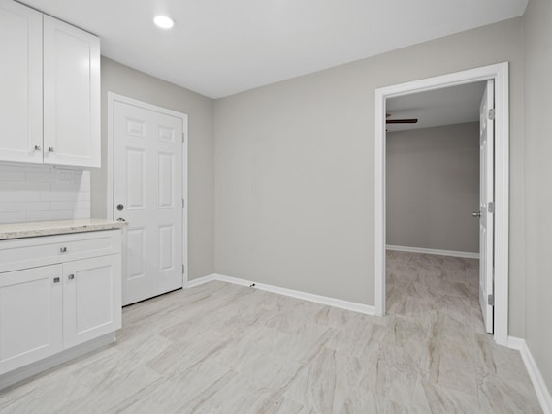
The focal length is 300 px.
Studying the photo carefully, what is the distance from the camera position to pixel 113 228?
2221 millimetres

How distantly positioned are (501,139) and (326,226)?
64.2 inches

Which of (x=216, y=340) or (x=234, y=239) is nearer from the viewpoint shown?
(x=216, y=340)

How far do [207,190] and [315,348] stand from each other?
2.46 meters

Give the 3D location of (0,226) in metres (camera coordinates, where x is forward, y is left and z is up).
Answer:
(2.01, 1.91, -0.13)

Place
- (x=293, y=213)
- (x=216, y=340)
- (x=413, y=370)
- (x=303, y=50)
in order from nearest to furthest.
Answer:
(x=413, y=370)
(x=216, y=340)
(x=303, y=50)
(x=293, y=213)

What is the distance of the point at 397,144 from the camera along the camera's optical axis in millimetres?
6518

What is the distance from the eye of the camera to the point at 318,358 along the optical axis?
2.13 meters

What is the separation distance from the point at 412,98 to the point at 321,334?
3474 mm

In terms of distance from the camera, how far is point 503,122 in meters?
2.27

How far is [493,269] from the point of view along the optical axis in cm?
240

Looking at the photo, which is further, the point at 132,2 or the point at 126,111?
the point at 126,111

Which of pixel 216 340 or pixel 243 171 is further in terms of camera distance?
pixel 243 171

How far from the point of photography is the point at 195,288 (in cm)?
366

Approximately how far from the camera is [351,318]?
9.22 ft

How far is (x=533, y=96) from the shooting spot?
2.00 m

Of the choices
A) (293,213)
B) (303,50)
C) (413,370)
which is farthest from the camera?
(293,213)

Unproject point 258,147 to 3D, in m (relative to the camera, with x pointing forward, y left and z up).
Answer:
(3.66, 0.22, 0.73)

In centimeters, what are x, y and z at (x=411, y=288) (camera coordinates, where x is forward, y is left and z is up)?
(378, -170, -102)

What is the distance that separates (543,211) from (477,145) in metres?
4.73

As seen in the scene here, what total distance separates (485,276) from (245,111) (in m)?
3.04

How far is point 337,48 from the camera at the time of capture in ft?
8.94

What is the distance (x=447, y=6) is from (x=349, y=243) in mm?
2058
